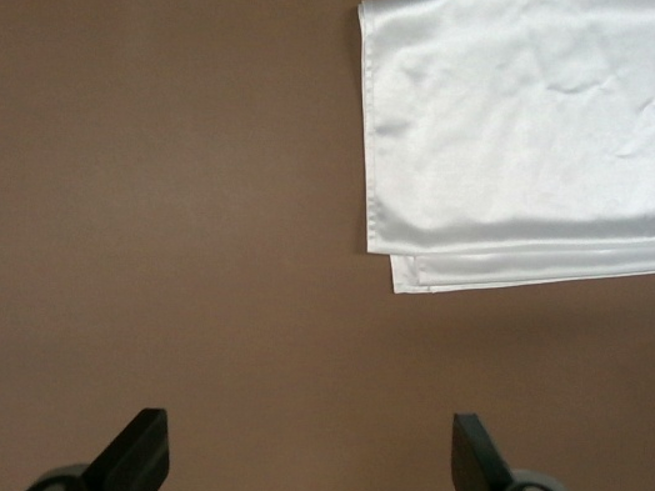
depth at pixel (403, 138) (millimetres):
598
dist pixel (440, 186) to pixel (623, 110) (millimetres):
240
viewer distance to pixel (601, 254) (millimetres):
584
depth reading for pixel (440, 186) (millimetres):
596
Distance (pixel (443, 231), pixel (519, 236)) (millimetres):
94
